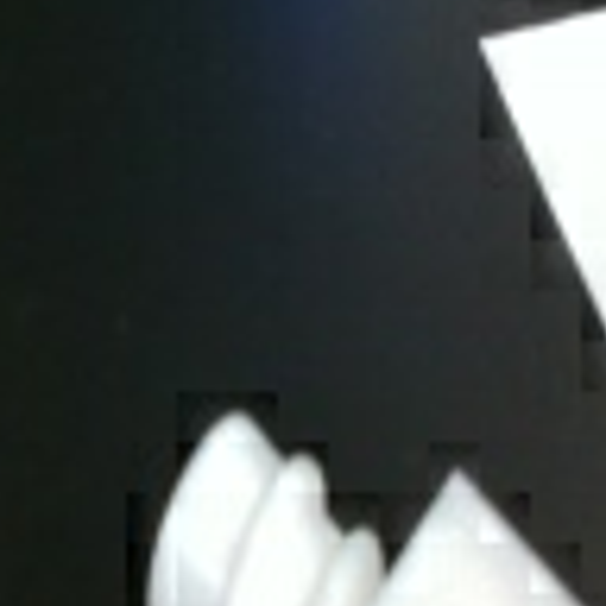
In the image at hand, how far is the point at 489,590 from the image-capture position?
0.351 ft

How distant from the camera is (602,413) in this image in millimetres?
165

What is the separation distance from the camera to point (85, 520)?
0.146 metres

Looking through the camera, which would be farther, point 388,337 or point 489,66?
point 489,66

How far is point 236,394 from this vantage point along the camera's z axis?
0.524 feet

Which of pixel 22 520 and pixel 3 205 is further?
pixel 3 205

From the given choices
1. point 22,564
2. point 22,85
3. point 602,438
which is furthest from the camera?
point 22,85

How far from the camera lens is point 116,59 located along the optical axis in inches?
7.75

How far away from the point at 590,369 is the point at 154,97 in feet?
0.277

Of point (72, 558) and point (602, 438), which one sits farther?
point (602, 438)

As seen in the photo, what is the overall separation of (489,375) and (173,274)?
0.177 ft

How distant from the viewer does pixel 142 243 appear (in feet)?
0.570

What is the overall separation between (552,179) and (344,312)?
4.6 centimetres

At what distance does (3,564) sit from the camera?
141mm

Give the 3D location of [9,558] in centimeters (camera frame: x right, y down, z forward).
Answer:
(-4.3, 2.1, 14.1)

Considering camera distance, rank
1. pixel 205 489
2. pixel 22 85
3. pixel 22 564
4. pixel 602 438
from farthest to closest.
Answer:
pixel 22 85 > pixel 602 438 > pixel 22 564 > pixel 205 489

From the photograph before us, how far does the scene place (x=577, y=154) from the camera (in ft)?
0.639

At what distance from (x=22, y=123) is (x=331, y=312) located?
63 mm

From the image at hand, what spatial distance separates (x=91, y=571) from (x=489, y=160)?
90 millimetres

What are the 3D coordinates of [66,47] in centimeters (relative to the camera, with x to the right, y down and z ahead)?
(-4.7, -2.8, 19.7)

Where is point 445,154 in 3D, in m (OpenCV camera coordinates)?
(0.027, -0.016, 0.192)

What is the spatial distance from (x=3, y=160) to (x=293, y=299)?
0.183ft

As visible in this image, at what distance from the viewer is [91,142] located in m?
0.185
